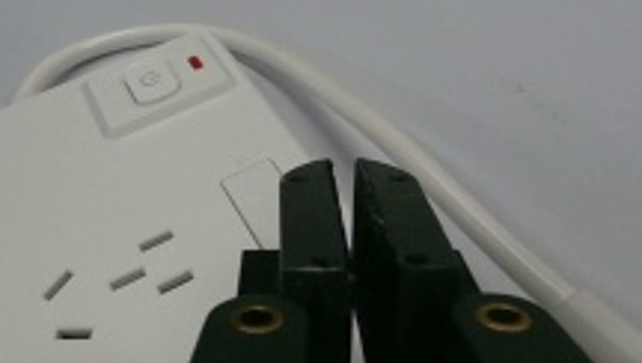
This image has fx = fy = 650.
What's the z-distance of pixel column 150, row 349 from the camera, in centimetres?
Roughly 13cm.

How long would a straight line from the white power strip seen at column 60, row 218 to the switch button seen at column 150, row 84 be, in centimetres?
Roughly 5cm.

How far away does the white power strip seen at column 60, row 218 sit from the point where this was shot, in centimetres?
Roughly 15cm.

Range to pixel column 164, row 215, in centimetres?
Roughly 15cm.

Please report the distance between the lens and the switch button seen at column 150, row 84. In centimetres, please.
Roughly 18cm.

